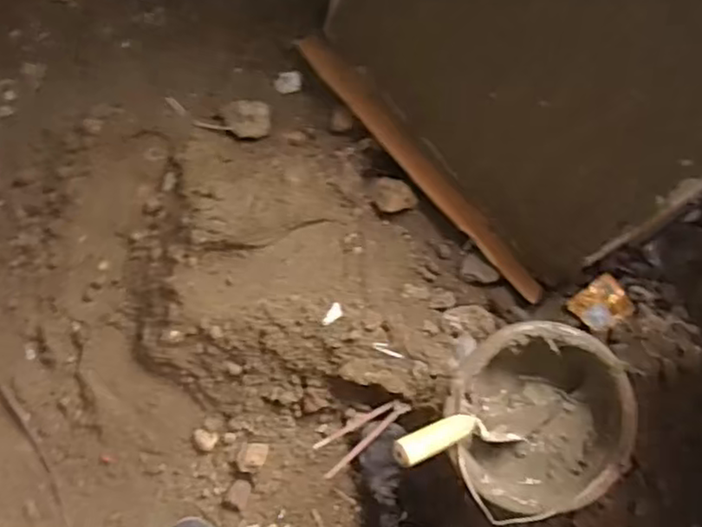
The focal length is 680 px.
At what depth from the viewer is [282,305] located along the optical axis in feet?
3.39

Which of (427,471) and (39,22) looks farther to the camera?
(39,22)

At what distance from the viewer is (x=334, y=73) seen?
112.3 centimetres

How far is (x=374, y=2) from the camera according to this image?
40.81 inches

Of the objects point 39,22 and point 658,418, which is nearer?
point 658,418

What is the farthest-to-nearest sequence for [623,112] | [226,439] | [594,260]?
[226,439] → [594,260] → [623,112]

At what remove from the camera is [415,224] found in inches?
44.31

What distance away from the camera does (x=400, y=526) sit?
1033 millimetres

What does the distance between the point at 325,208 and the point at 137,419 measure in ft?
1.57

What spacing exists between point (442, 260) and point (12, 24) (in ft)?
2.88

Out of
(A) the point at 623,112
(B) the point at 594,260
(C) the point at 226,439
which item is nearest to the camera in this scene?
(A) the point at 623,112

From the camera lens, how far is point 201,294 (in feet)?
3.47

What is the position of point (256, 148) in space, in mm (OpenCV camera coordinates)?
(-159, -193, 1136)

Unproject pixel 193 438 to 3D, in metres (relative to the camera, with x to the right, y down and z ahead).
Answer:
(-0.263, 0.292, 1.133)

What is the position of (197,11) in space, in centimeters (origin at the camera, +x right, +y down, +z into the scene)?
(-27.4, -44.8, 120.5)

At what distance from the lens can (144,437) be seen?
3.737 feet

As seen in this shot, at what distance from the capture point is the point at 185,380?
109.0 centimetres

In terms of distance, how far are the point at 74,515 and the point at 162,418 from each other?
224mm

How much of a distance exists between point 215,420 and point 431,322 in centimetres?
38.9

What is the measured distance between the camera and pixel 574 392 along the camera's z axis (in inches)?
38.03

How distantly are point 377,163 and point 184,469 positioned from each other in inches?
24.15

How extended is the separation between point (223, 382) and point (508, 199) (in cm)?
53.5

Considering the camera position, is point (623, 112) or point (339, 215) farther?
point (339, 215)
